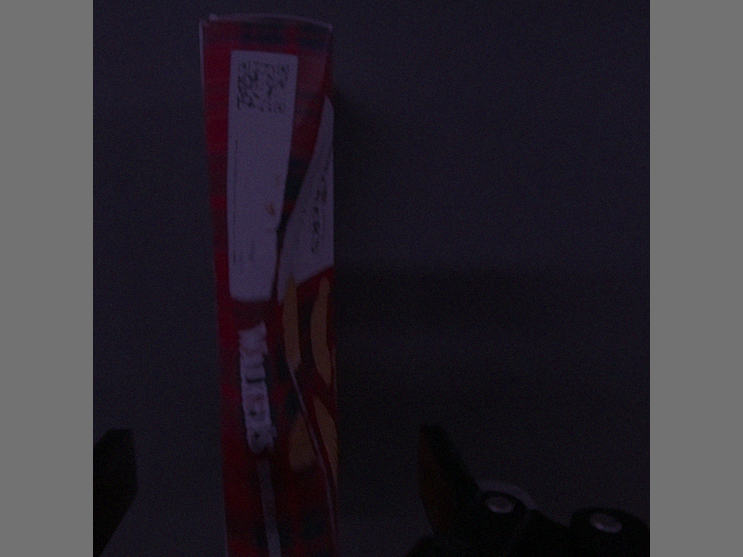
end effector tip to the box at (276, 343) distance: 29 millimeters
